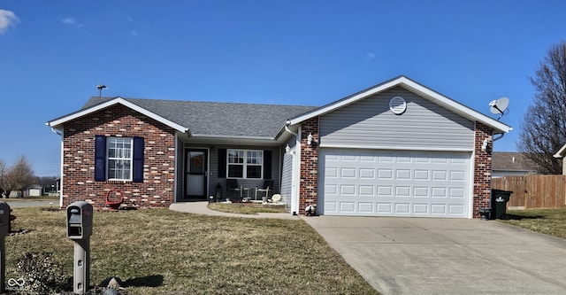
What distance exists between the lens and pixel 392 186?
14.0 metres

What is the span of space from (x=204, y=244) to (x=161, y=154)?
739 centimetres

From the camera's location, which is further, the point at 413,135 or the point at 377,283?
the point at 413,135

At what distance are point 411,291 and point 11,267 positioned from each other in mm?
6113

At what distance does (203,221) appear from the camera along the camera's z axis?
11.9 meters

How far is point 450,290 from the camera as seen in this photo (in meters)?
6.35

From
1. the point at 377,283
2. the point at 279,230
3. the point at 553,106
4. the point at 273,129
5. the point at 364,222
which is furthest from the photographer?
the point at 553,106

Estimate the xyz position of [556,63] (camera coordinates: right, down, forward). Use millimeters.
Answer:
(19008, -5834, 31172)

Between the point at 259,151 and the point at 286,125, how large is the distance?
557cm

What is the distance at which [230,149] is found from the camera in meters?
19.0

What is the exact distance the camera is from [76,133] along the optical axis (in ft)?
50.1

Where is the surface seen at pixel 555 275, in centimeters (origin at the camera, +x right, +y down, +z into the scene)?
(445, 209, 732)

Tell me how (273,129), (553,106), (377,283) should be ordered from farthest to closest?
(553,106)
(273,129)
(377,283)

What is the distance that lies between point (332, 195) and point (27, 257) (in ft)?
30.6

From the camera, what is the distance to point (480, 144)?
1407 cm

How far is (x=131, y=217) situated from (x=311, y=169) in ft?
17.8

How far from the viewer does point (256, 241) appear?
30.6 ft

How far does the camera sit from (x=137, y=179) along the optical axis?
50.9 feet

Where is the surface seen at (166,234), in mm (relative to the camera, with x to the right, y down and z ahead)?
(-2611, 1946, 10078)

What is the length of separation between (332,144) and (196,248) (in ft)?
21.0

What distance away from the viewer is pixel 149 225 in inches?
443

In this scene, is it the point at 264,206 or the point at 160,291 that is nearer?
the point at 160,291
